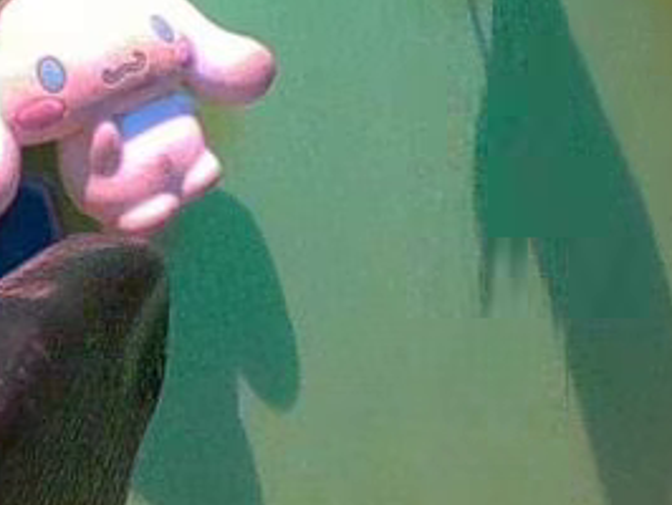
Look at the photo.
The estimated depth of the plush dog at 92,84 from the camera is 13.9 centimetres.
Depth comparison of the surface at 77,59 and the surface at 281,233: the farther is the surface at 281,233.
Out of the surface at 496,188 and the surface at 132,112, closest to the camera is the surface at 132,112.
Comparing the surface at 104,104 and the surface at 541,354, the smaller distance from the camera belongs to the surface at 104,104.
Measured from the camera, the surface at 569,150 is 24.7 centimetres away.
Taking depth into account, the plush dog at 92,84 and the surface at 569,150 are 14.0 centimetres apart.
